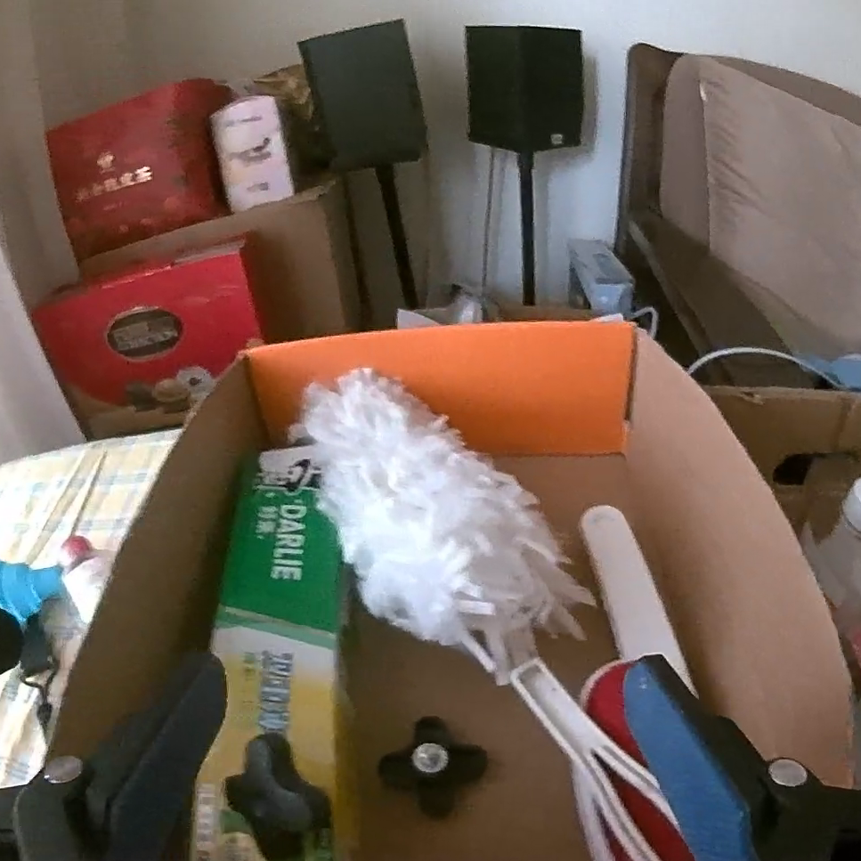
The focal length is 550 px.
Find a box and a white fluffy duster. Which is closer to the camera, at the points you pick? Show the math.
Box: at (278, 626), depth ≈ 22.1 cm
White fluffy duster: at (456, 557), depth ≈ 19.0 cm
Depths: 19.0 < 22.1
Answer: white fluffy duster
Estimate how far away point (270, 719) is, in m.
0.191
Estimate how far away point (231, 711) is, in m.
0.193
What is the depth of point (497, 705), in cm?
23.3
